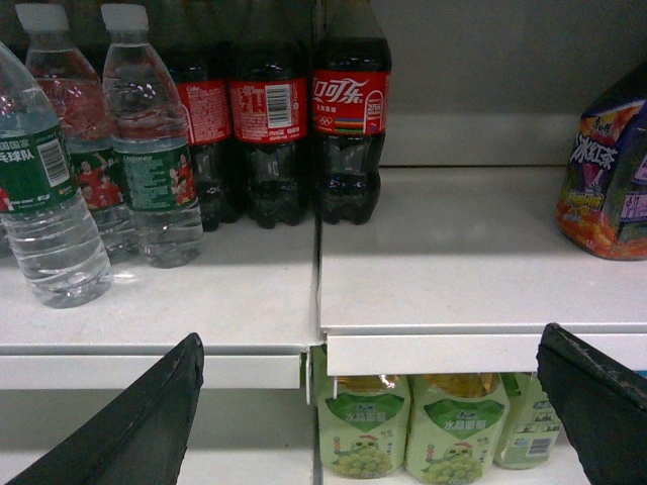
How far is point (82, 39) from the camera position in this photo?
36.6cm

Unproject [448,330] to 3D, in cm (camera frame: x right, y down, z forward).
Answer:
(9.0, 6.1, 30.8)

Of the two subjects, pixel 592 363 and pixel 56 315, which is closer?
pixel 592 363

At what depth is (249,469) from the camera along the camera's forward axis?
0.487 meters

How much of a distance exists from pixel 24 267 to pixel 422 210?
40.0 centimetres

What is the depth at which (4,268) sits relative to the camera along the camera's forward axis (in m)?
0.392

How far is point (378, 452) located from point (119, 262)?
1.112 ft

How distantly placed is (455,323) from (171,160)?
0.895 ft

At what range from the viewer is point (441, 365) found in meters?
0.312

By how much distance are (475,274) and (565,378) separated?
294 millimetres

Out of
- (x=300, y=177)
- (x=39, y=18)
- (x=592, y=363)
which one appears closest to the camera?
(x=592, y=363)

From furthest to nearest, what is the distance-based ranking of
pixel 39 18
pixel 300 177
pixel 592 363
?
1. pixel 300 177
2. pixel 39 18
3. pixel 592 363

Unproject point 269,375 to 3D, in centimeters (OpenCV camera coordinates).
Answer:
(-4.7, 9.6, 31.3)

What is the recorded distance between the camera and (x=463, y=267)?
0.381m

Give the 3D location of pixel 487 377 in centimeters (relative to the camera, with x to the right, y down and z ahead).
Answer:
(14.0, 11.2, 35.6)

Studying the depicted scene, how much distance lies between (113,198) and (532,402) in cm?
46.7

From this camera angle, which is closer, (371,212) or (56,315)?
(56,315)

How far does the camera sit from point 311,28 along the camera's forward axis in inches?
18.97

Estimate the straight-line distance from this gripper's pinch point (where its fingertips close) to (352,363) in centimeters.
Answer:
21.6

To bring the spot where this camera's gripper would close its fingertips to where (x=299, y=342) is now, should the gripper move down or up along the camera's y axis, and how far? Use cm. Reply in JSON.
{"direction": "down", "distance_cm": 4.7}

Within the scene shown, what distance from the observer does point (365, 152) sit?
1.358ft

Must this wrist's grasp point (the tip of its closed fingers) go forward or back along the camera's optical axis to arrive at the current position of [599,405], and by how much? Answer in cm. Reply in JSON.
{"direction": "back", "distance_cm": 2.3}

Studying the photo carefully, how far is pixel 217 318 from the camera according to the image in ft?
1.098

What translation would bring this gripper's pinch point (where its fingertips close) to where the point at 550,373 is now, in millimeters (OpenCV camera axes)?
(43, 6, -7)

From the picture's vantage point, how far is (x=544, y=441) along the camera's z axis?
1.509 ft

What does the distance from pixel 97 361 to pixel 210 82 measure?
26.9cm

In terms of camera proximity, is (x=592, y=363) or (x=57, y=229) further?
(x=57, y=229)
